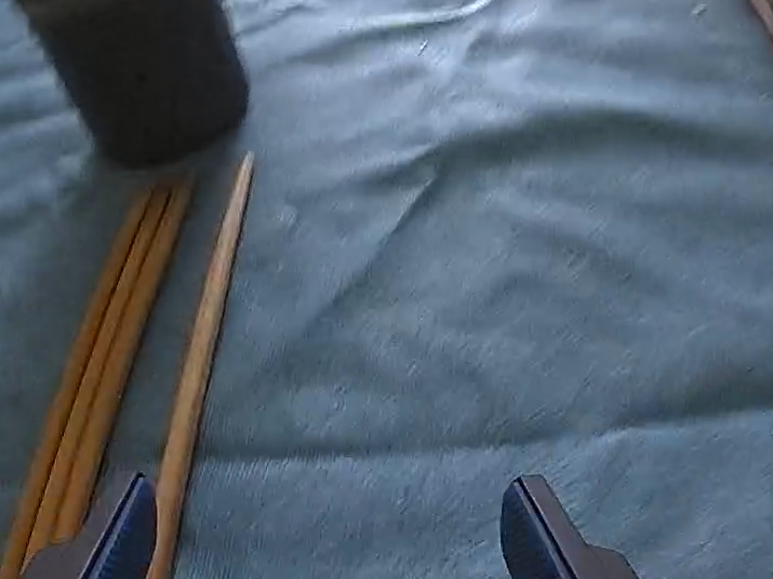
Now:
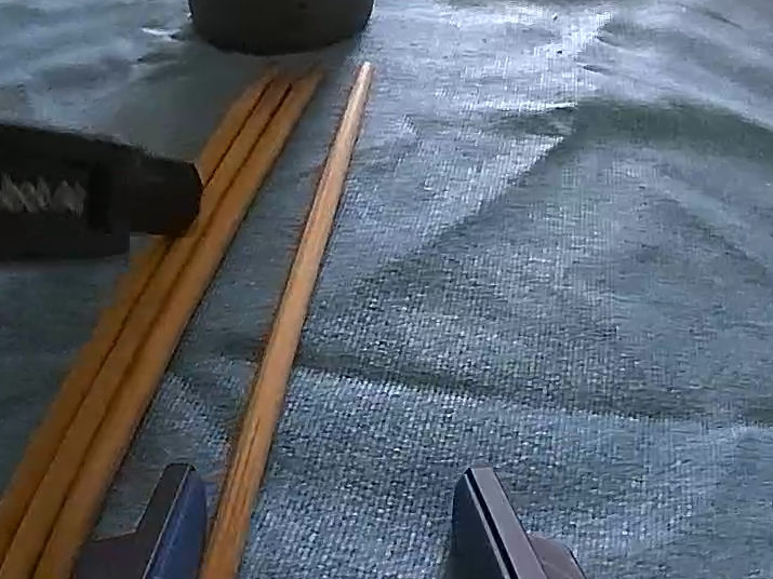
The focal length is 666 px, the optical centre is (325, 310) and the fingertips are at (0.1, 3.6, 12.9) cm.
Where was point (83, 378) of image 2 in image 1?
[32, 504]
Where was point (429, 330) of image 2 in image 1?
[313, 406]
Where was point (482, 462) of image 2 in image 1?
[365, 514]
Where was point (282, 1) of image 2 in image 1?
[160, 114]
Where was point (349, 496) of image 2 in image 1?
[258, 561]
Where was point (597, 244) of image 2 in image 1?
[463, 285]
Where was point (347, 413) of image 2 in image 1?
[250, 493]
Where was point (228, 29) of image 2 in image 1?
[122, 150]
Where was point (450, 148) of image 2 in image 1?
[325, 221]
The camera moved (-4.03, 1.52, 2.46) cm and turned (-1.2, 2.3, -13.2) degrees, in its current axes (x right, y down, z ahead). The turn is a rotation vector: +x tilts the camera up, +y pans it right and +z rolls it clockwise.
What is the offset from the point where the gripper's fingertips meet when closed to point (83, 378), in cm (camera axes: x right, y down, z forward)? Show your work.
In image 1: (32, 504)
Lens distortion: too large to triangulate
Depth ≈ 14.9 cm
Right of the camera ≈ -5.7 cm
Down from the camera ≈ 1.6 cm
From the fingertips = (right, down, depth) - fingertips = (-5.7, 1.6, 14.9) - (0.1, 3.6, 12.9) = (-5.8, -2.0, 2.0) cm
Between the fingers? no
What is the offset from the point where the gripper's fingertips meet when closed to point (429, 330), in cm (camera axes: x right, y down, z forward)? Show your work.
In image 1: (313, 406)
Lens distortion: small
Corrected for the turn = (313, 406) rotated by (1.2, -2.3, 13.2) degrees = (267, 384)
Disparity in x = 267 - 429 = -162 px
Pixels from centre = 267 - 325 = -58 px
Depth = (focal length * move right - pixels from centre * move ahead) / disparity = (666 * (-4.03) - (-58) * 2.46) / (-162) = (-2683.98 - (-142.68)) / (-162) = -2541.3 / (-162) = 15.7 cm
Right of the camera = (x - centre x) * depth / focal length = (429 - 325) * 15.7 / 666 = 2.5 cm
Down from the camera = (y - centre y) * depth / focal length = (330 - 310) * 15.7 / 666 = 0.5 cm
From the fingertips = (right, down, depth) - fingertips = (2.5, 0.5, 15.7) - (0.1, 3.6, 12.9) = (2.4, -3.1, 2.8) cm
Between the fingers? no
